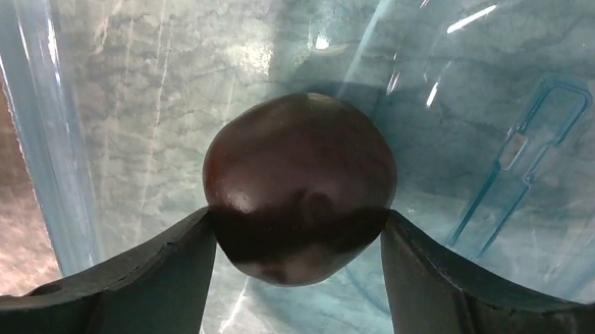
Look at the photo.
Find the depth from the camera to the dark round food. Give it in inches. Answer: Roughly 4.7 inches from the viewpoint.
